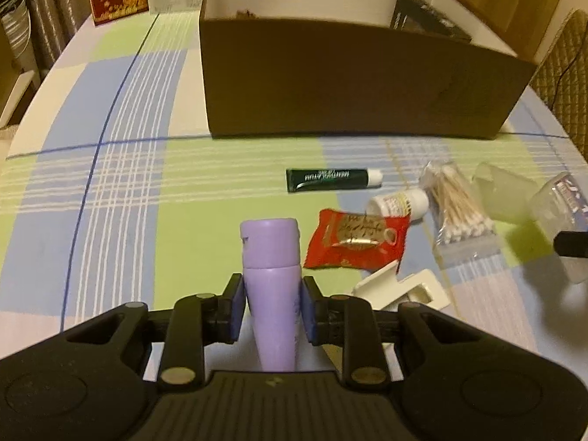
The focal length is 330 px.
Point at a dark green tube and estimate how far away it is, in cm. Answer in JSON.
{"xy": [333, 180], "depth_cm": 26.1}
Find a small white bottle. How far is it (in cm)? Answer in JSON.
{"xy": [401, 203], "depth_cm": 23.0}
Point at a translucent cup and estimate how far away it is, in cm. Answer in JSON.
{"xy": [499, 192], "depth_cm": 25.0}
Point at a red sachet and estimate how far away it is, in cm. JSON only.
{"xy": [357, 238], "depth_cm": 20.9}
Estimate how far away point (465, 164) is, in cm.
29.9
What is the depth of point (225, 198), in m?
0.257
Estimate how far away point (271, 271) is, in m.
0.129
